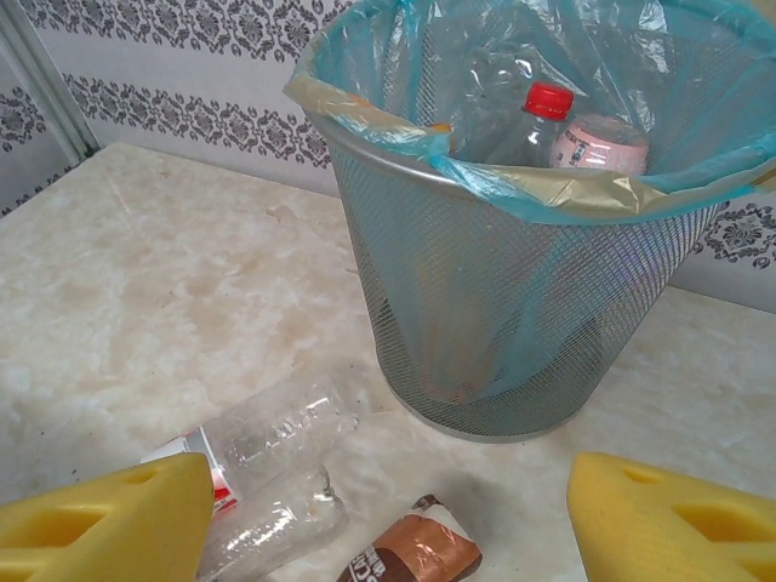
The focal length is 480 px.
The true width of the red cap located at <548, 100> is 30 mm.
The photo places the red cap located at <548, 100> at a depth of 315 mm.
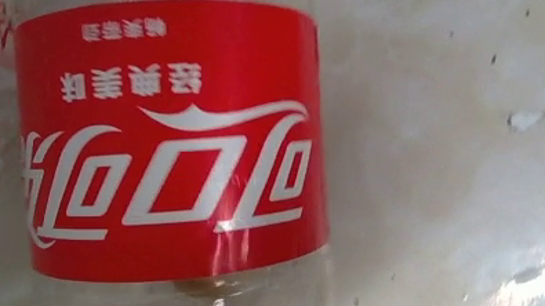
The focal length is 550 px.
The true width of the red label located at <173, 127> is 54 mm.
The photo places the red label located at <173, 127> at a depth of 87 mm.
